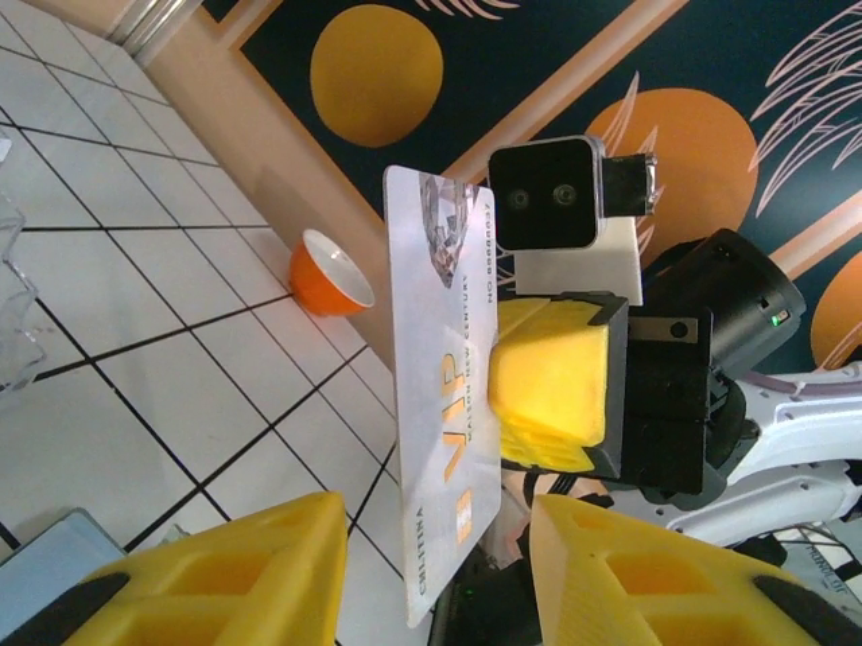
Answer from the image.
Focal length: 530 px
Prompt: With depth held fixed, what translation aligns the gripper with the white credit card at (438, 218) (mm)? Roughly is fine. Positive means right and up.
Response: (0, 45)

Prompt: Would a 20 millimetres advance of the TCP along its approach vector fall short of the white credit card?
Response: Yes.

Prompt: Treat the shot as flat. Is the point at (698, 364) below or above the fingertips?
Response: Above.

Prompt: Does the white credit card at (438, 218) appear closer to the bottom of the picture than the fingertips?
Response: No.

